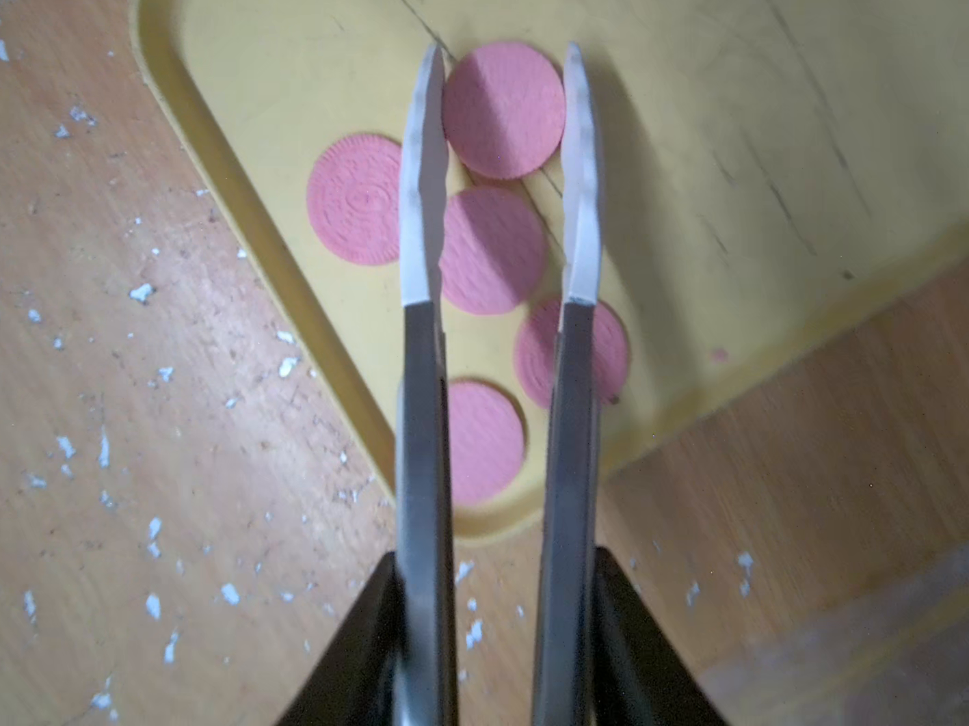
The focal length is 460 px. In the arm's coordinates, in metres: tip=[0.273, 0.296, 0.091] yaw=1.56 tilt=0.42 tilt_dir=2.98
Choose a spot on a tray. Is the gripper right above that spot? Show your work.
Tray: pixel (816, 13)
Where the gripper would land: (473, 446)
Error right in the image ~ 0.124 m
Error up in the image ~ 0.149 m
Image right, in the arm's axes = (cos(yaw), sin(yaw)) = (cos(1.56), sin(1.56)) = (0.011, 1.000)
Image up, in the arm's axes = (-sin(yaw), cos(yaw)) = (-1.000, 0.011)
Move = error right * image right + error up * image up = 0.124 * (0.011, 1.000) + 0.149 * (-1.000, 0.011) = (-0.148, 0.126) m
Target = tip + move = (0.273, 0.296) + (-0.148, 0.126) = (0.125, 0.422) m
Distance to move = sqrt((-0.148)**2 + 0.126**2) = 0.194 m
Lined up (within 0.02 m)? 0.194 >= 0.02, so no
